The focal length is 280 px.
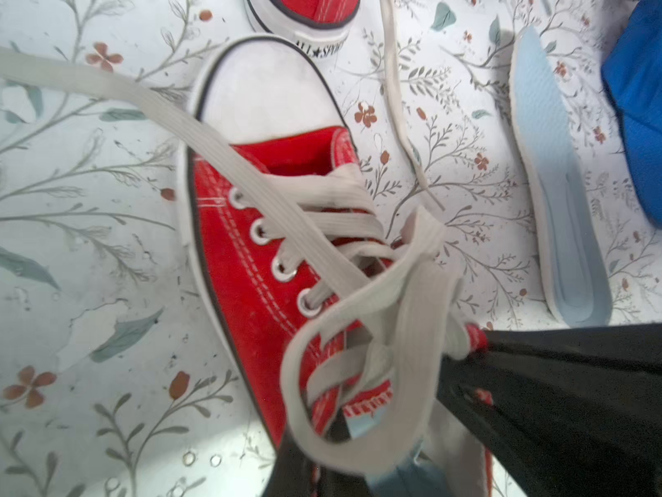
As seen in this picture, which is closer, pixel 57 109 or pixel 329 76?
pixel 57 109

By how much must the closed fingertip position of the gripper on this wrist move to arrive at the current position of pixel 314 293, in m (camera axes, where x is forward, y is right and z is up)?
(0.006, -0.003, 0.034)

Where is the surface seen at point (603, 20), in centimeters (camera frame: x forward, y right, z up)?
(32.3, 30.6, 24.0)

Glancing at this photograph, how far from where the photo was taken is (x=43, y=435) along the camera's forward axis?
0.101 metres

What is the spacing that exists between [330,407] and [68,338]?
0.358 ft

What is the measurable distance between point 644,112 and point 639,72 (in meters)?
0.039

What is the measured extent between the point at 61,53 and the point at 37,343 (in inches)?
4.61

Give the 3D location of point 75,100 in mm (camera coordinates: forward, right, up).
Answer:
(118, -113, 61)

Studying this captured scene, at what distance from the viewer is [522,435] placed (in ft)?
0.288

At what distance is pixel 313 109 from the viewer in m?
0.154

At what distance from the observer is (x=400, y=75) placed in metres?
0.192

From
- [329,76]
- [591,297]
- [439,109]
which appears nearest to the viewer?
[329,76]

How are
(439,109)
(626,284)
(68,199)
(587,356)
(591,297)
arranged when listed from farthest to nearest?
(626,284)
(591,297)
(439,109)
(68,199)
(587,356)

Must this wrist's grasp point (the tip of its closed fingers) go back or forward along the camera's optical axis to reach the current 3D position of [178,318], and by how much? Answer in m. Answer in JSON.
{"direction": "forward", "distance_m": 0.027}

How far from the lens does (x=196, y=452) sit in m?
0.119

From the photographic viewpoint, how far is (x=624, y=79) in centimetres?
30.7

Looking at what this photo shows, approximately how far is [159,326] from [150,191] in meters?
0.057

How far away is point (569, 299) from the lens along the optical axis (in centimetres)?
22.2

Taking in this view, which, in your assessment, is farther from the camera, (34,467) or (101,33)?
(101,33)

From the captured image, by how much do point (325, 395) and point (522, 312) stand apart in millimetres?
190

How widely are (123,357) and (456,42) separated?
28.7 centimetres

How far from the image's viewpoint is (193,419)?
0.121 meters

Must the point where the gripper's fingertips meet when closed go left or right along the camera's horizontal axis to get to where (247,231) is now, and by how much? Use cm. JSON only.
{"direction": "left", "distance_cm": 2.9}

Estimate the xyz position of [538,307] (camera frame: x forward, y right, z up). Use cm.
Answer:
(21.5, 15.5, -4.2)

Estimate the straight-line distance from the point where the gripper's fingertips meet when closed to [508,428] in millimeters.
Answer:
62

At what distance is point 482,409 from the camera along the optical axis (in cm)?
9.9

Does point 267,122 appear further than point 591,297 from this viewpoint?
No
